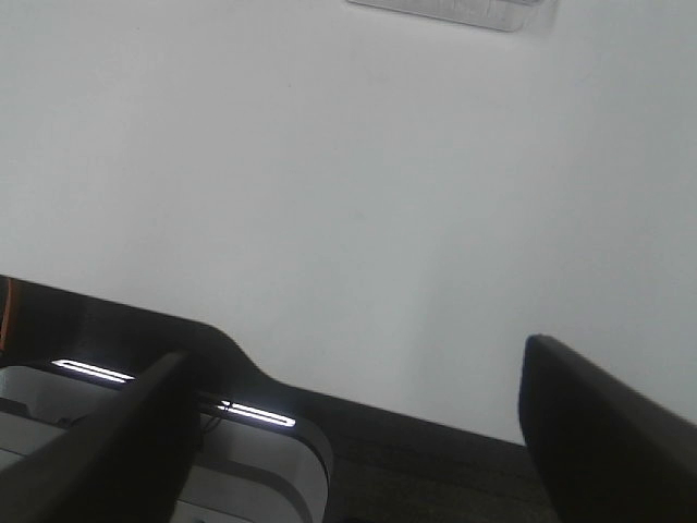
Which of the surface at (398, 281) and the surface at (562, 440) is at the front, depth-wise?
The surface at (562, 440).
Taking depth into account, what's the distance between the surface at (398, 281) and the surface at (300, 58)?
Approximately 16.2 centimeters.
please estimate depth for the surface at (300, 58)
Approximately 36.4 centimeters.
Depth of the surface at (272, 38) from the viewer?
Approximately 36.7 centimeters.
I'd like to know the distance between the surface at (272, 38) and the surface at (552, 191).
Approximately 20.8 centimeters.
The surface at (309, 186) — depth?
Approximately 35.2 centimeters.
Find the distance between the surface at (614, 194) and the camera.
Approximately 33.9 centimeters.
